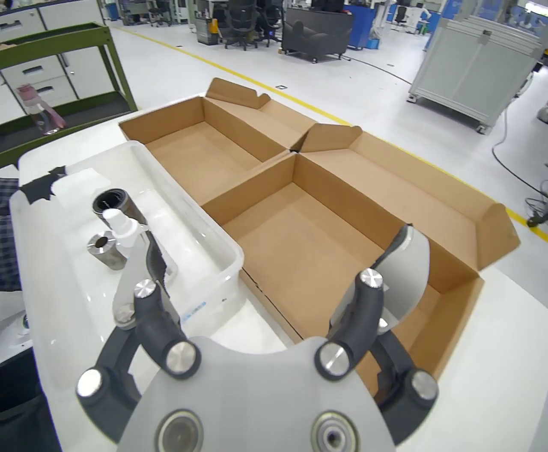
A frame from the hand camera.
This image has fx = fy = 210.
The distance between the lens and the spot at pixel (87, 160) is 29.6cm.
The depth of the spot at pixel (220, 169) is 43.6cm.
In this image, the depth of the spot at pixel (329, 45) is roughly 272.9cm.
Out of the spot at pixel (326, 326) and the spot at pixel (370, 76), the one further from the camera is the spot at pixel (370, 76).
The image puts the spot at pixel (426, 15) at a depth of 428.5cm.
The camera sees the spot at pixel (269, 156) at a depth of 42.6cm.
